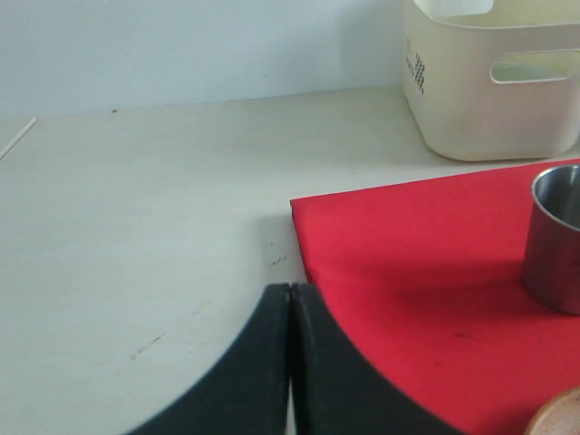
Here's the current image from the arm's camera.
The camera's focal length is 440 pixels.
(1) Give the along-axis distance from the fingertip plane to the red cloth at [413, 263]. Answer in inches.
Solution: 8.1
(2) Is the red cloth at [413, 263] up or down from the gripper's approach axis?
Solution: down
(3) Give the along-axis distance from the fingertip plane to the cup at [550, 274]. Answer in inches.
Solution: 6.0
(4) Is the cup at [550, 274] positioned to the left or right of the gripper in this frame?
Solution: right
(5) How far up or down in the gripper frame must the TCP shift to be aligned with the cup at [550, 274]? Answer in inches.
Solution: down: 3.0
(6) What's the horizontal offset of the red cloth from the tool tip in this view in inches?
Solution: right: 3.8
